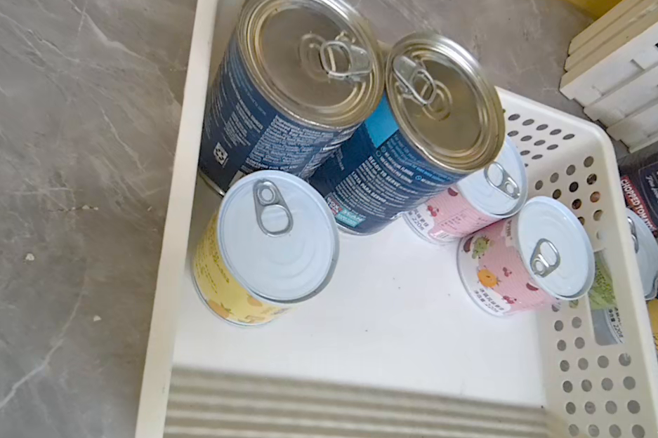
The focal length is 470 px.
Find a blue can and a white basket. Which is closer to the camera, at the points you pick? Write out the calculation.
Blue can: pixel (295, 90), depth: about 24.0 cm
White basket: pixel (356, 397), depth: about 32.3 cm
Compare the depths: 24.0 < 32.3
Closer: blue can
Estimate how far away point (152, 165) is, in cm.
31.7
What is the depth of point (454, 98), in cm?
28.3
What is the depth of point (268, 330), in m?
0.313
